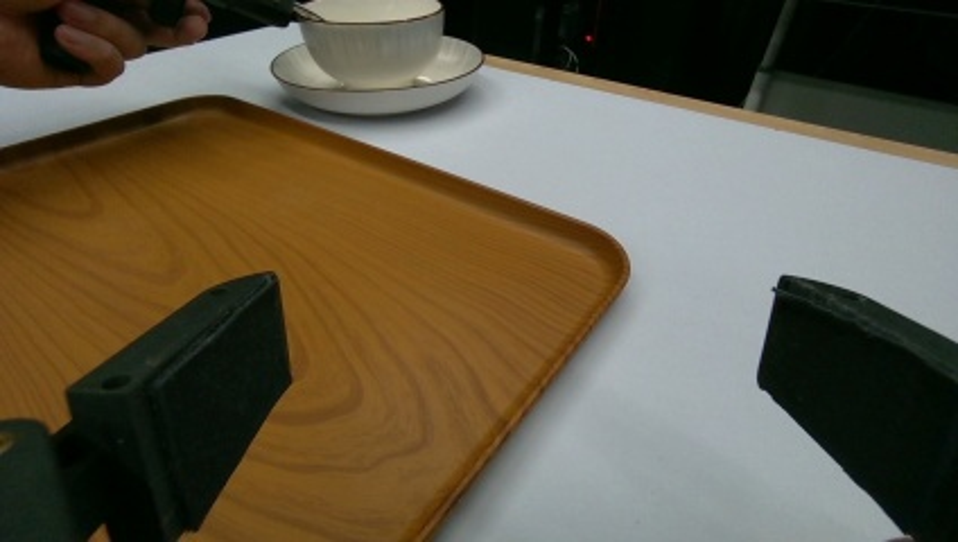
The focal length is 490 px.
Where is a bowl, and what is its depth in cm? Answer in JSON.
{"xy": [373, 39], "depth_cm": 38.3}
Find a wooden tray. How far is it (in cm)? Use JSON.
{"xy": [450, 285], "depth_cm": 24.0}
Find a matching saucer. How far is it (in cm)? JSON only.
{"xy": [428, 91], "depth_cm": 37.9}
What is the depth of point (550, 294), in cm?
23.6
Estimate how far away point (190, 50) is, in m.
0.508
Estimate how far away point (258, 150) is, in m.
0.341
